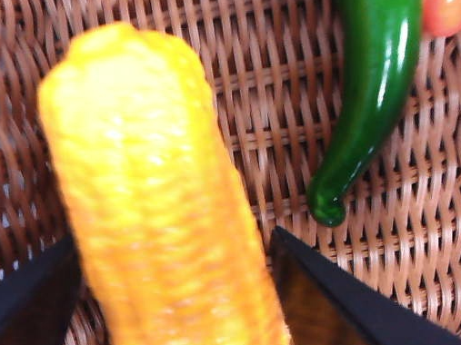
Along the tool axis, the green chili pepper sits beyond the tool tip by 15mm.
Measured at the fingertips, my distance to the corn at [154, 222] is 32mm.
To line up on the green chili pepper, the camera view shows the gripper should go up.
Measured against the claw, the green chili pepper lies right.
